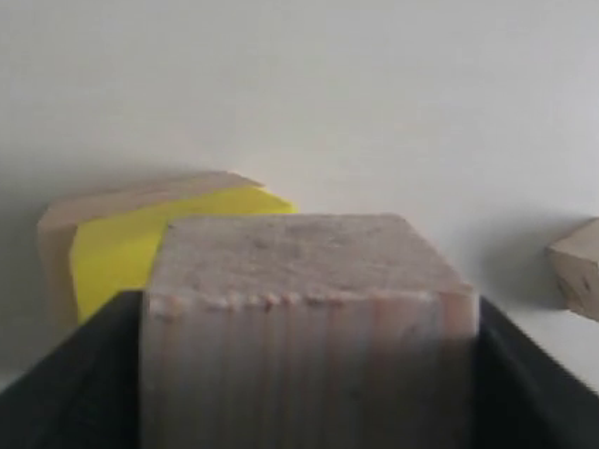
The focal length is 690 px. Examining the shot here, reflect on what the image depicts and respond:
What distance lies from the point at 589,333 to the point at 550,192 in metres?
0.083

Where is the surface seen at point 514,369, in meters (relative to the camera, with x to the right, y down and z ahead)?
(0.027, 0.018, 0.091)

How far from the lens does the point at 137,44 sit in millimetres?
309

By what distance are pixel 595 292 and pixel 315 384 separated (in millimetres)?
298

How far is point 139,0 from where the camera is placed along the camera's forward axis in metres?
0.307

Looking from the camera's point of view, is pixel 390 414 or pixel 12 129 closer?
pixel 390 414

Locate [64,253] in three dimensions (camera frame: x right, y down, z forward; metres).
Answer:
(-0.078, 0.009, 0.234)

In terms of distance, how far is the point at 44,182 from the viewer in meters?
0.306

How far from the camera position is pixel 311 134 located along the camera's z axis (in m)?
0.337

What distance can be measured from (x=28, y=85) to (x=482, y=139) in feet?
0.731

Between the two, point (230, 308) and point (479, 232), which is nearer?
point (230, 308)

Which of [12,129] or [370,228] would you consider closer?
[370,228]

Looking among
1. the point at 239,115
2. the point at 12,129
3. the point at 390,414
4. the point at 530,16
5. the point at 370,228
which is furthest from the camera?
the point at 530,16

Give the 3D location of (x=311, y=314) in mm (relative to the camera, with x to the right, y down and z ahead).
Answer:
(2, 12, 96)

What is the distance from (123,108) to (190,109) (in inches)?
1.17

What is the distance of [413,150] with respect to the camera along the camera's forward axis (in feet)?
1.156

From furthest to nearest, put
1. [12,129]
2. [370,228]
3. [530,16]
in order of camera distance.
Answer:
[530,16] → [12,129] → [370,228]

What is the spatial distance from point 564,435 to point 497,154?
304mm

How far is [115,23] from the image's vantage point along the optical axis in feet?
1.003

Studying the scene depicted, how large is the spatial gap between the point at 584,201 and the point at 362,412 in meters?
0.338

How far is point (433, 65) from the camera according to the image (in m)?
0.350

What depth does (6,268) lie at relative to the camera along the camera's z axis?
307 mm

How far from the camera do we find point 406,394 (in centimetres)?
9.9
